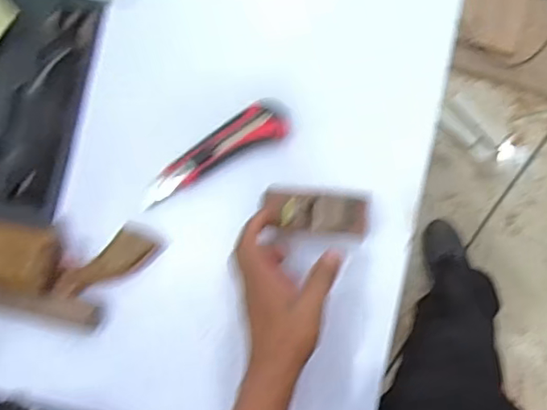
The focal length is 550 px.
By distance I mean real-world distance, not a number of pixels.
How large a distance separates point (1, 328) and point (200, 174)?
26.9 centimetres

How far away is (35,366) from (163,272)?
17.4 cm

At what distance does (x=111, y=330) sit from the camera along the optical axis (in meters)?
0.61

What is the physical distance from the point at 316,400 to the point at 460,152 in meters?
0.97

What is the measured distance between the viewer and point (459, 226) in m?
1.33

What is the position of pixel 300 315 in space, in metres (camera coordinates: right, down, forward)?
(0.028, 0.104, 0.506)

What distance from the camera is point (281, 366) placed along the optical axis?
0.49 metres

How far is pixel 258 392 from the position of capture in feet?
1.54

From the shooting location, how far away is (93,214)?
65.2 centimetres

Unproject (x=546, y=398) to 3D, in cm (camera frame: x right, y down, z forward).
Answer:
(68.2, 48.7, 123.0)

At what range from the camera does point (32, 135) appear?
0.66 meters

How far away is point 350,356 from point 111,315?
25.5 cm

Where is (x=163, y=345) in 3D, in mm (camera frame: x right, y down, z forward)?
(-111, 153, 612)

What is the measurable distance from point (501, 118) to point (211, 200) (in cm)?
101.2

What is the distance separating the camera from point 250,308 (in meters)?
0.52

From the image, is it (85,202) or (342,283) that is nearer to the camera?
(342,283)

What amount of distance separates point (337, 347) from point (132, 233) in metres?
0.25

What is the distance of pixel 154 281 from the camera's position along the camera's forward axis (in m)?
0.61

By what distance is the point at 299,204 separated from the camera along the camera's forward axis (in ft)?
1.88
